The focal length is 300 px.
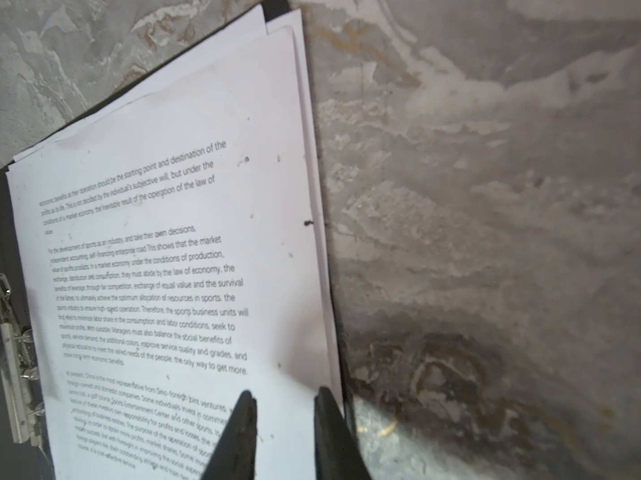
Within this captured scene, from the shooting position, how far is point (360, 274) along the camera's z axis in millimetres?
99

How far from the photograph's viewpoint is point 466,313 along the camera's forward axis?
0.294 ft

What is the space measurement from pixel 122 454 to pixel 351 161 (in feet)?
0.620

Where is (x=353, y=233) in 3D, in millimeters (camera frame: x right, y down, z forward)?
(10, -2, 99)

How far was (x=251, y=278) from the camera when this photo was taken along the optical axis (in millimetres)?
111

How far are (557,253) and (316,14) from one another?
93mm

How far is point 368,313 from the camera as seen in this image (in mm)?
100

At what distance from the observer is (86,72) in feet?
0.466

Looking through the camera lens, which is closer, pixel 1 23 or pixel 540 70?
pixel 540 70

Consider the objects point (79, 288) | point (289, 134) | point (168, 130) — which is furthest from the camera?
point (79, 288)

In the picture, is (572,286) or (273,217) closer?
(572,286)

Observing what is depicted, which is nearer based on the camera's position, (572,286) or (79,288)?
(572,286)

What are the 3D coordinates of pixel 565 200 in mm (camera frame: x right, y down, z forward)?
(57, -9, 80)

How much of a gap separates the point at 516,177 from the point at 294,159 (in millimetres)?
61

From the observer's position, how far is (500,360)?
0.088m

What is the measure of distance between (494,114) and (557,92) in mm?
12

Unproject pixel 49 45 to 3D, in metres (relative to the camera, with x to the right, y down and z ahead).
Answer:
(-0.156, -0.105, 0.152)

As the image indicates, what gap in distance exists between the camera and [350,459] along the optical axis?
2.67 inches

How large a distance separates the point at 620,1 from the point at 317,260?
0.088 meters

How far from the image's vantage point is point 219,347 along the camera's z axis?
4.73 inches

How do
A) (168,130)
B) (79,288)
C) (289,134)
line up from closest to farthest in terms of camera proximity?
(289,134), (168,130), (79,288)

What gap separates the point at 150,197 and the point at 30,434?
19.6cm

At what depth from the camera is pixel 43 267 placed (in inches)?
6.63
